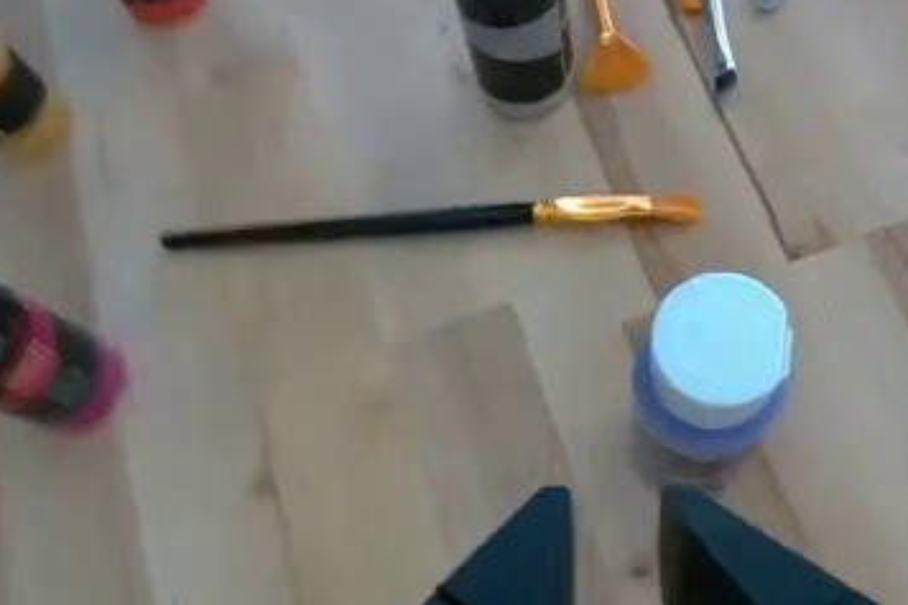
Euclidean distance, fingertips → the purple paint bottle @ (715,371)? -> The Euclidean distance from the gripper fingertips to the purple paint bottle @ (715,371) is 5.3 cm.
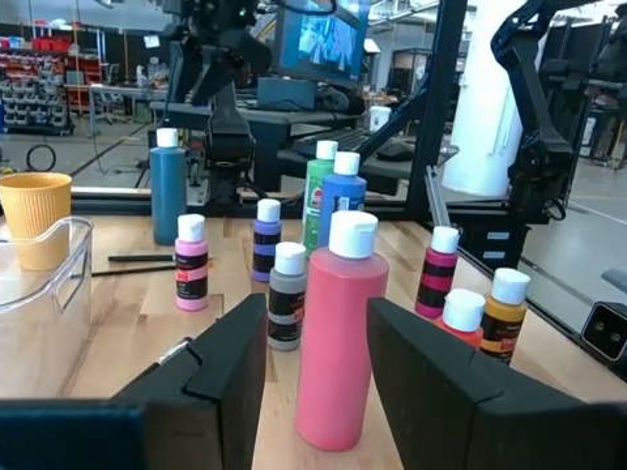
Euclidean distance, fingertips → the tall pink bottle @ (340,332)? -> The Euclidean distance from the gripper fingertips to the tall pink bottle @ (340,332) is 16.4 cm.
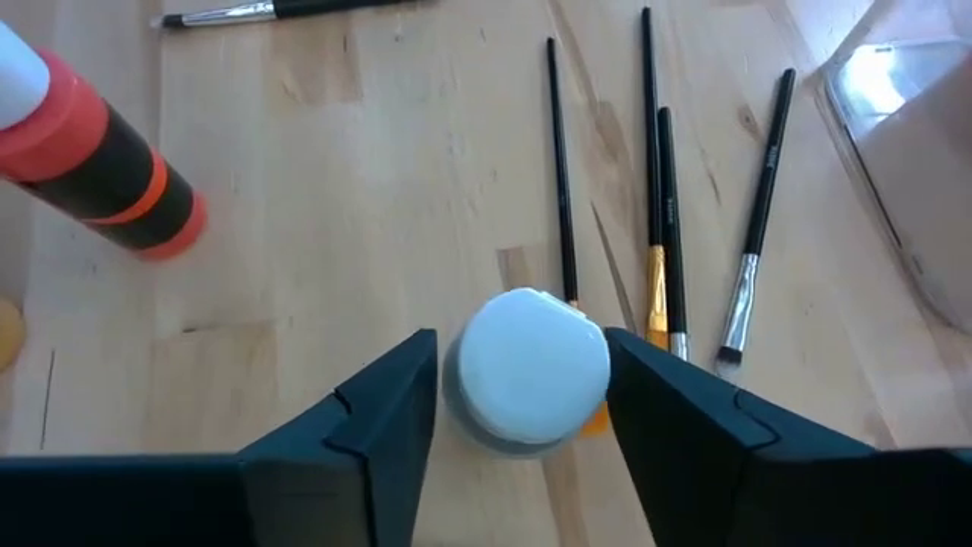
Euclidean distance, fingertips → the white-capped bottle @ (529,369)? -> The Euclidean distance from the gripper fingertips to the white-capped bottle @ (529,369) is 2.5 cm.
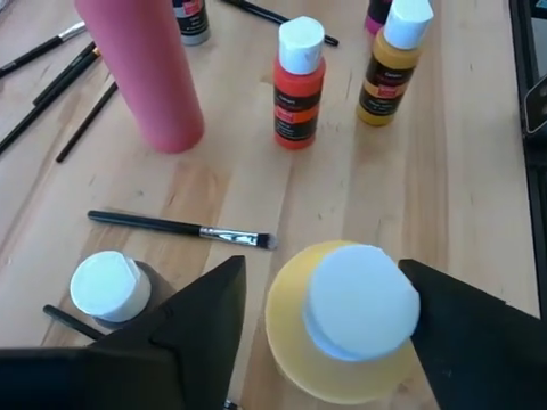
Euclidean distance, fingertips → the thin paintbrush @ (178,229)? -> The Euclidean distance from the gripper fingertips to the thin paintbrush @ (178,229) is 17.6 cm.
